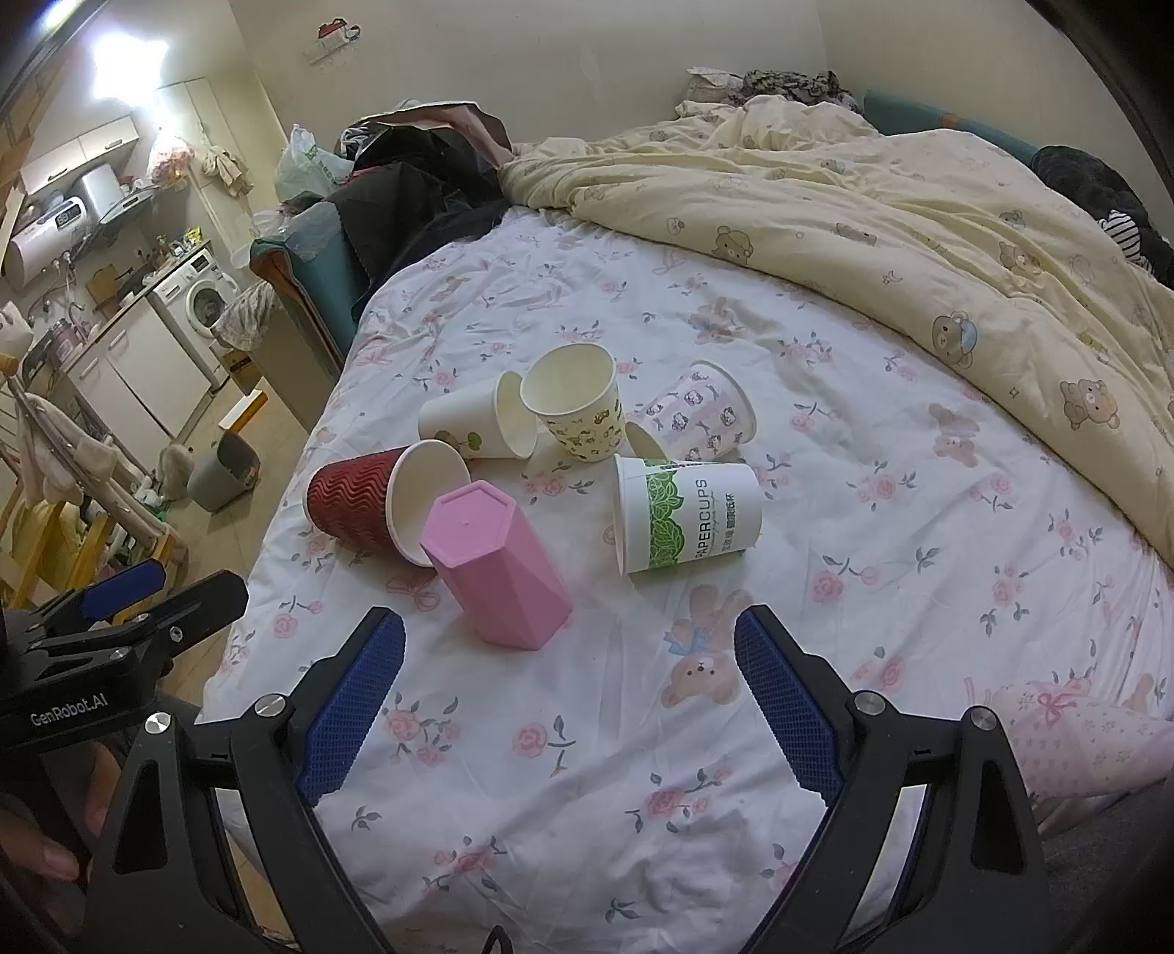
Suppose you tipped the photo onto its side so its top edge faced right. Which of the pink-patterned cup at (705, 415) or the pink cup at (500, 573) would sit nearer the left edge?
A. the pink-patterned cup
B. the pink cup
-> B
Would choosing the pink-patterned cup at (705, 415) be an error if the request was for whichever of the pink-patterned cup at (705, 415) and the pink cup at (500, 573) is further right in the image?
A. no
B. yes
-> A
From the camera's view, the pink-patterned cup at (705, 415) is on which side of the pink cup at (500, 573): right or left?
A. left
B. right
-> B
